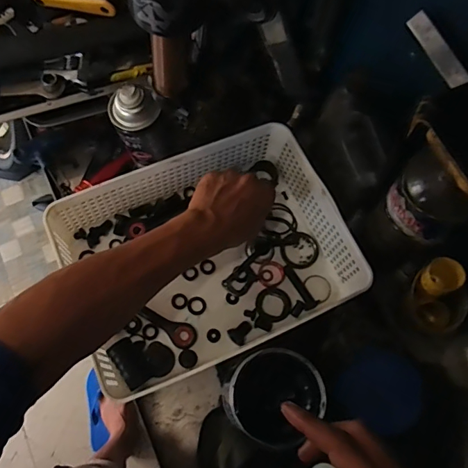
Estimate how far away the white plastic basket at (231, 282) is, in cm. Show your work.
Endpoints: (93, 366), (367, 261)
Real span: about 36.9 cm
Apparent span = sqrt((367 - 93)^2 + (366 - 261)^2) = 293 px
Focal length: about 440 px
Distance from the camera = focal length * real span / apparent span = 440 * 36.9 / 293 = 55.4 cm
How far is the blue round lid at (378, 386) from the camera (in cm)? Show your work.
Endpoints: (344, 368), (419, 418)
Real span: about 11.1 cm
Apparent span = sqrt((419 - 344)^2 + (418 - 368)^2) = 90 px
Distance from the camera = focal length * real span / apparent span = 440 * 11.1 / 90 = 54.3 cm
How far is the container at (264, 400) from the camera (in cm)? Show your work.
Endpoints: (247, 356), (322, 418)
Real span: about 11.2 cm
Apparent span = sqrt((322 - 247)^2 + (418 - 356)^2) = 97 px
Distance from the camera = focal length * real span / apparent span = 440 * 11.2 / 97 = 50.8 cm
